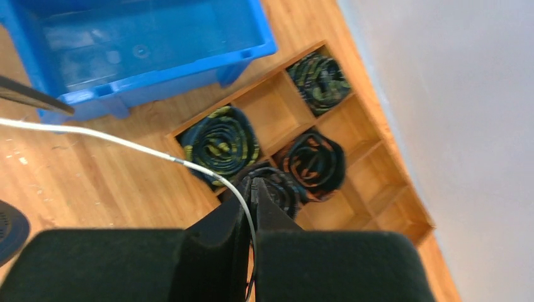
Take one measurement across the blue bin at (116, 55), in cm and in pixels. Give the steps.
Real span ≈ 22.0 cm
Opposite edges: (22, 61), (250, 61)
Span in pixels = 250 − 22 = 228 px
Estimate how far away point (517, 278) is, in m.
0.400
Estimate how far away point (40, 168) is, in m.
0.302
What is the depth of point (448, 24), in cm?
34.0
